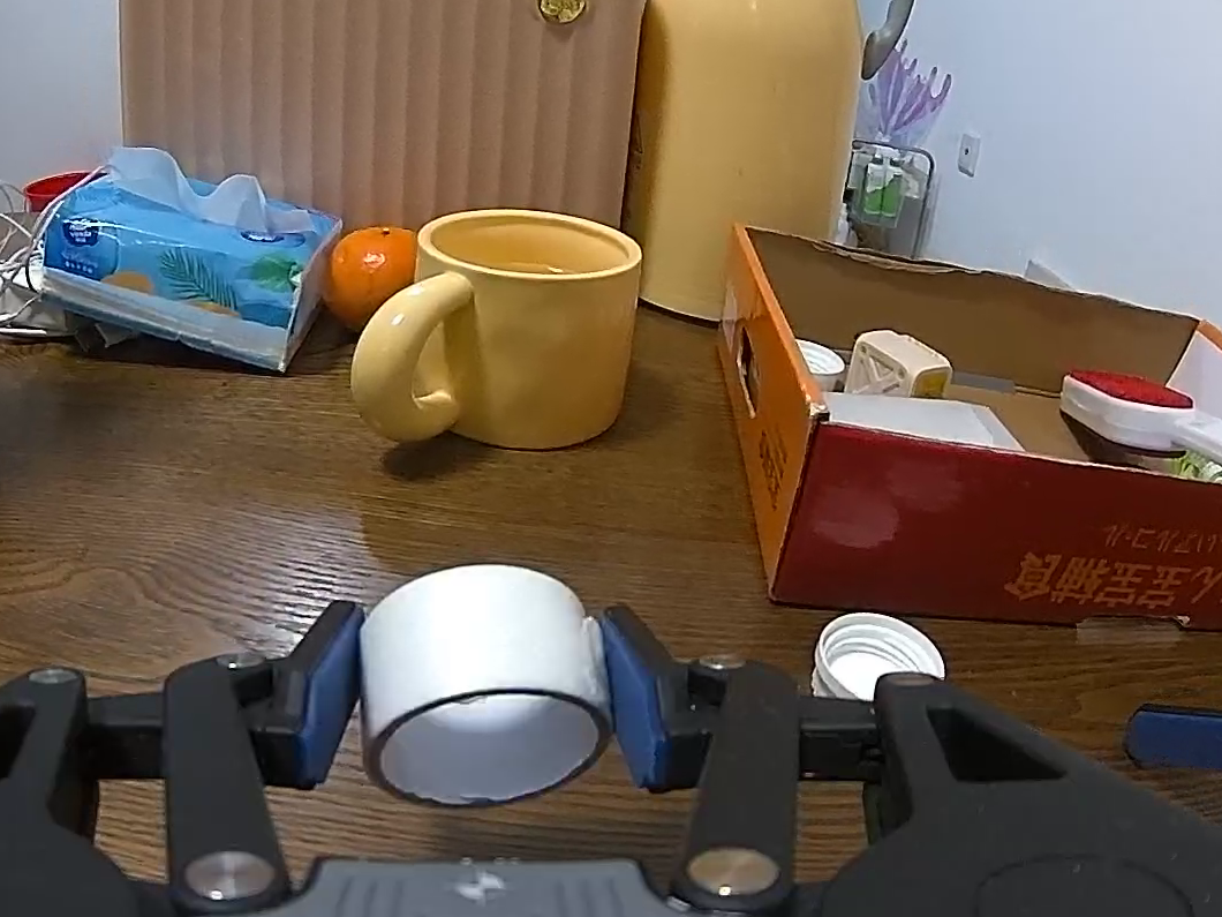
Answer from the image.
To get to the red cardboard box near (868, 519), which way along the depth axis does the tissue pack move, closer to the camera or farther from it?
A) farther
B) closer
B
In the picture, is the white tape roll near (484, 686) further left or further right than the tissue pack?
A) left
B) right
B
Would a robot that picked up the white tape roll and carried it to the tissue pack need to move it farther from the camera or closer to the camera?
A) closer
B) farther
B
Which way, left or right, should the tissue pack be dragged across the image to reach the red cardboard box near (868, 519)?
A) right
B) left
A
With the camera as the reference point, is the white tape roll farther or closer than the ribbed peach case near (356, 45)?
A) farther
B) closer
B
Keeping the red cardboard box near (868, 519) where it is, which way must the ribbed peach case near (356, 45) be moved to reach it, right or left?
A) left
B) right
B
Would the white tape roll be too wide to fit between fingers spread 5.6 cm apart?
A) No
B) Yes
A
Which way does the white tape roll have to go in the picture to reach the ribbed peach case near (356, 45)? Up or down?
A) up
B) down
A
